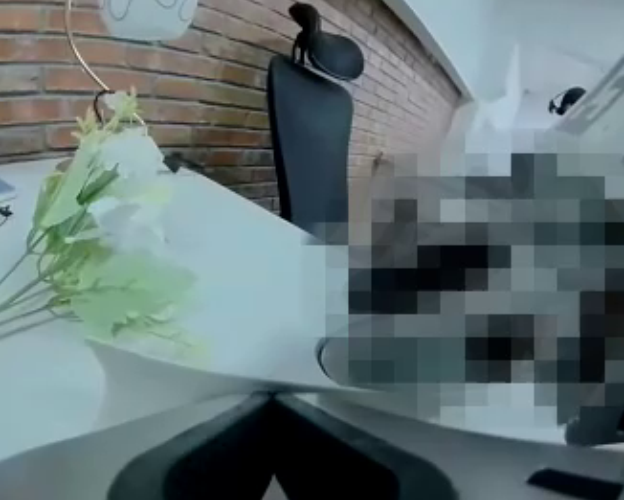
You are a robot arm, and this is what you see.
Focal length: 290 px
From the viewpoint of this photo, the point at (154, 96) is 57.1 centimetres away.
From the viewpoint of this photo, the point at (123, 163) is 16.3 centimetres away.
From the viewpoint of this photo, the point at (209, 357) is 17.6 centimetres away.
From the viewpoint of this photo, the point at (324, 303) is 26.4 centimetres away.
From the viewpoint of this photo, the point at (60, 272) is 13.7 centimetres away.
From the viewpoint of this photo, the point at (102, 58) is 44.2 centimetres away.
